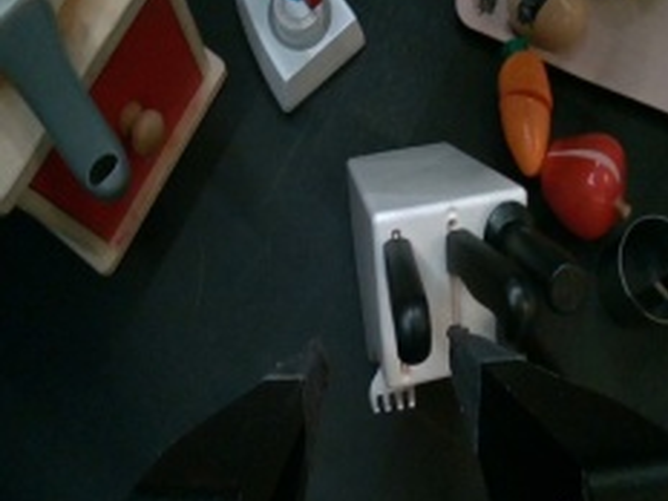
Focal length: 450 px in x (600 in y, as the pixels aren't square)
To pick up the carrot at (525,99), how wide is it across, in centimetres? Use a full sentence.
The true width of the carrot at (525,99) is 3.2 cm.
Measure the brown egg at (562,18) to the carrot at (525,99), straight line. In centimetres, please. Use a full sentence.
The segment joining the brown egg at (562,18) and the carrot at (525,99) has a length of 6.0 cm.
